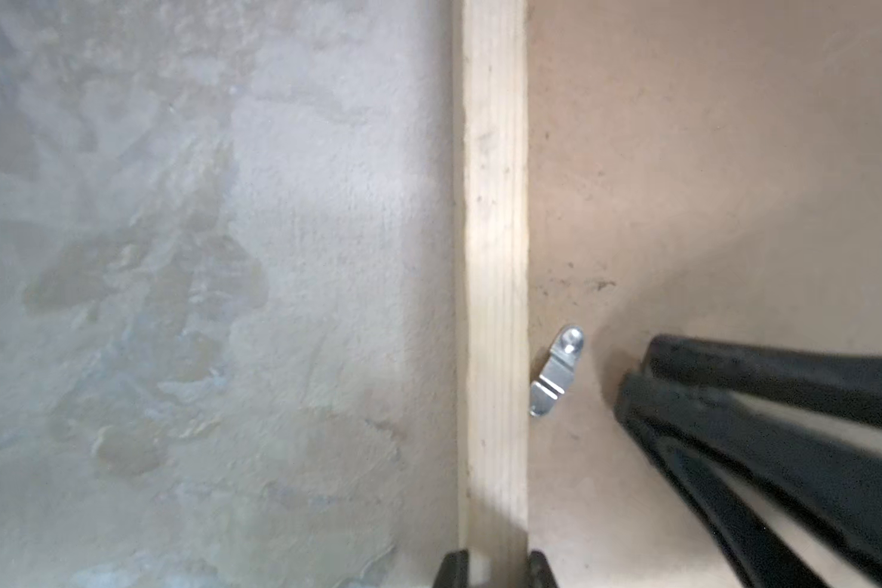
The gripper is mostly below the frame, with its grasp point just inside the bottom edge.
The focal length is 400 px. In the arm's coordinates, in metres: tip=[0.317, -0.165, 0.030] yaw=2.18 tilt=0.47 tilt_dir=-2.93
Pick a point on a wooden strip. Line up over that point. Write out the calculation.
Wooden strip: pixel (490, 83)
Going straight down, the gripper lands at: (492, 579)
Offset right in the picture ≈ 0.000 m
Offset up in the picture ≈ 0.108 m
Picture right, in the arm's axes = (cos(yaw), sin(yaw)) = (cos(2.18), sin(2.18)) = (-0.572, 0.820)
Picture up, in the arm's axes = (-sin(yaw), cos(yaw)) = (-0.820, -0.572)
Move = offset right × picture right + offset up × picture up = 0.000 × (-0.572, 0.820) + 0.108 × (-0.820, -0.572) = (-0.089, -0.062) m
Target = tip + move = (0.317, -0.165) + (-0.089, -0.062) = (0.228, -0.227) m
Length of the move = √((-0.089)² + (-0.062)²) = 0.108 m
Already lined up (within 0.02 m)? 0.108 ≥ 0.02, so no
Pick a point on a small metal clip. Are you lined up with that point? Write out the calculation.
Small metal clip: pixel (554, 379)
Going straight down, the gripper lands at: (492, 579)
Offset right in the picture ≈ 0.018 m
Offset up in the picture ≈ 0.042 m
Picture right, in the arm's axes = (cos(yaw), sin(yaw)) = (cos(2.18), sin(2.18)) = (-0.572, 0.820)
Picture up, in the arm's axes = (-sin(yaw), cos(yaw)) = (-0.820, -0.572)
Move = offset right × picture right + offset up × picture up = 0.018 × (-0.572, 0.820) + 0.042 × (-0.820, -0.572) = (-0.045, -0.009) m
Target = tip + move = (0.317, -0.165) + (-0.045, -0.009) = (0.272, -0.174) m
Length of the move = √((-0.045)² + (-0.009)²) = 0.046 m
Lined up (within 0.02 m)? 0.046 ≥ 0.02, so no
